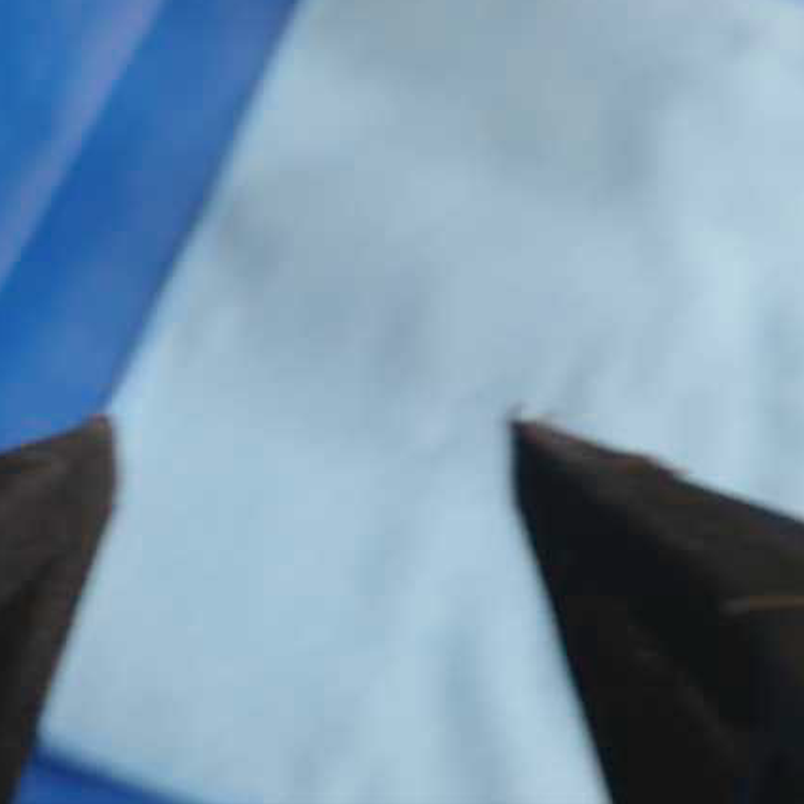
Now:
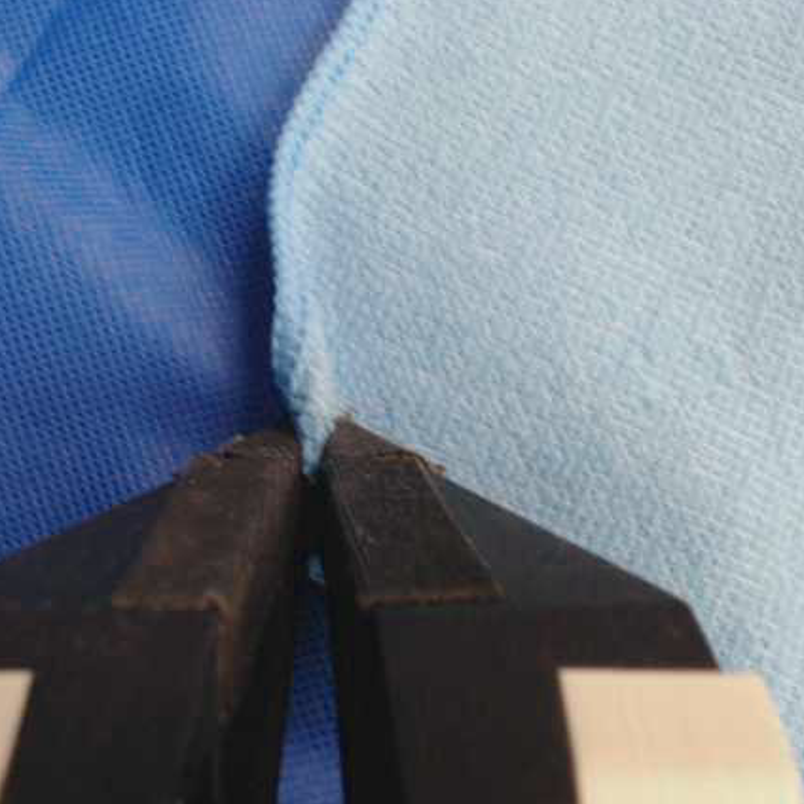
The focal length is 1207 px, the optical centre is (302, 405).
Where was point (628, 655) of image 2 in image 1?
on the gripper
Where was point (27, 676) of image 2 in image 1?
moved
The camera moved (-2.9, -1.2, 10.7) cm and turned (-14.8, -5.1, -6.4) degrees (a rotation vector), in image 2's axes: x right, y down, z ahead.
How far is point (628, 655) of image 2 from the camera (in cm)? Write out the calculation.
In image 1: it moves with the camera, so can't triangulate
Depth ≈ 7.1 cm
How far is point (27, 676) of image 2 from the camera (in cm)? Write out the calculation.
In image 1: it moved, so can't triangulate
Depth ≈ 7.1 cm
